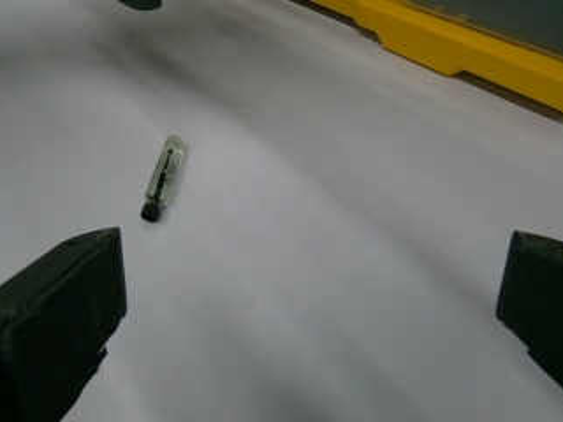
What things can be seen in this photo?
Two dark gripper fingers, a small clear tube-like object, a yellow-edged object, a dark object at the top edge, and a pale surface
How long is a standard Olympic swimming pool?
A standard Olympic swimming pool is 50 metres long.
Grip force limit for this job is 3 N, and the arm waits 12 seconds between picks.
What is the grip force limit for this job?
The grip force limit is 3 N.
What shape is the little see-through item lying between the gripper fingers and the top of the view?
Long and thin, with a rounded end
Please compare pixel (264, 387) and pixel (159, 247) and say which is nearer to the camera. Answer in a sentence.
The closer one is pixel (264, 387).
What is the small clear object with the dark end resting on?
It is resting on a plain pale surface.
